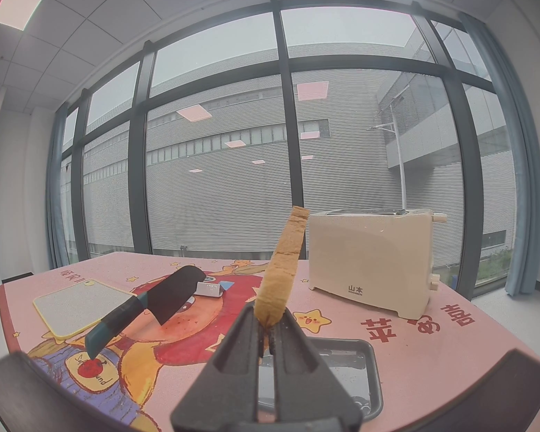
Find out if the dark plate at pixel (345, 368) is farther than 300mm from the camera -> No
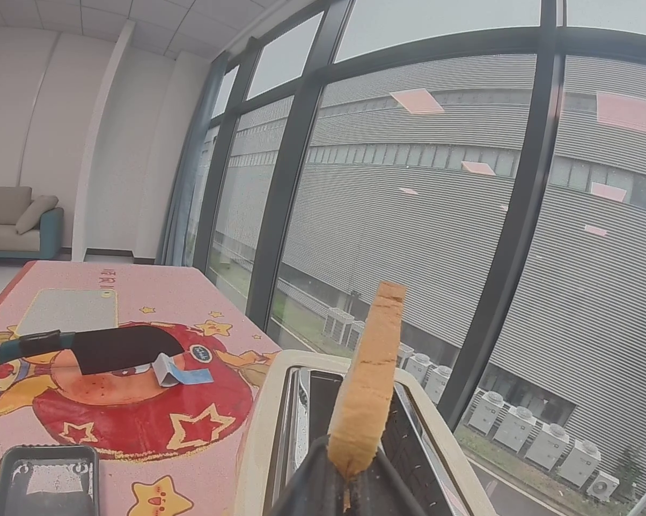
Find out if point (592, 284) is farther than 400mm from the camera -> Yes
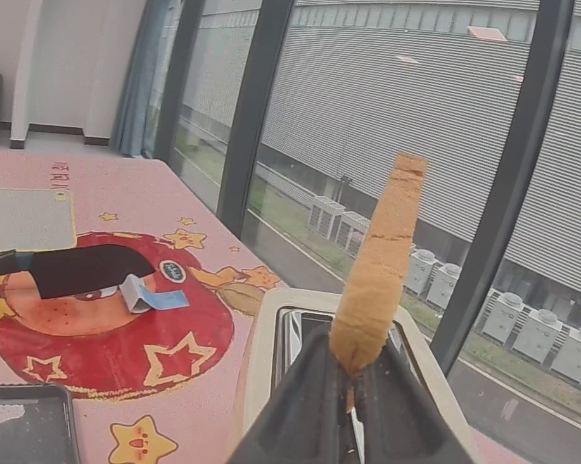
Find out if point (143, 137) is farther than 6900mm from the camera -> No
